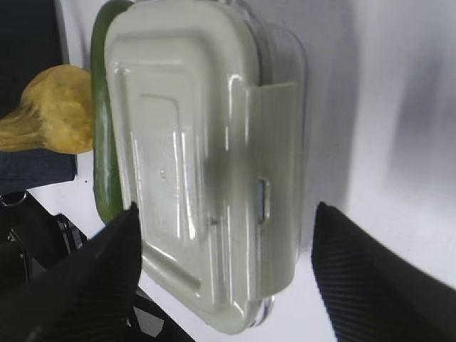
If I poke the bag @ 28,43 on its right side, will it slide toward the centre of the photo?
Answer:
no
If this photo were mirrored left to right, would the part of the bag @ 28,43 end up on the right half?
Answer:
yes
